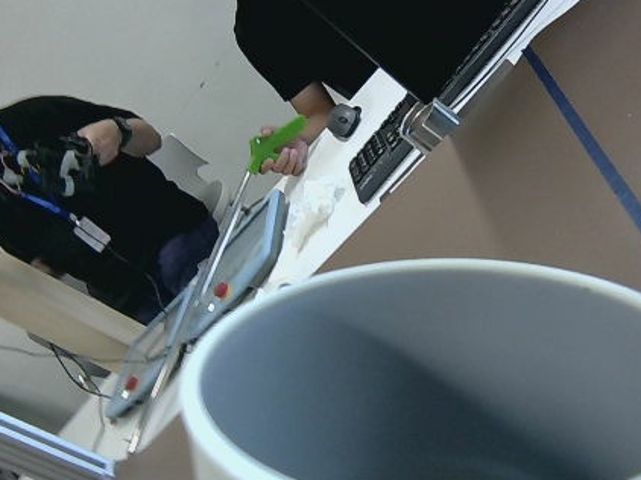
Order the surface at x=498, y=410 and the surface at x=166, y=164 by distance to the camera: which is closest?
Answer: surface at x=498, y=410
How much further from the camera does the surface at x=301, y=257 appear to be than the surface at x=541, y=436 (cm)? Roughly is fine. Number only.
Answer: 102
please estimate depth for the surface at x=471, y=268
I need it in cm. Roughly is fine. Number only.
Answer: 15
Estimate the distance from the camera to the surface at x=617, y=15. I need it in cm. Roughly is fine. Number only.
Answer: 57
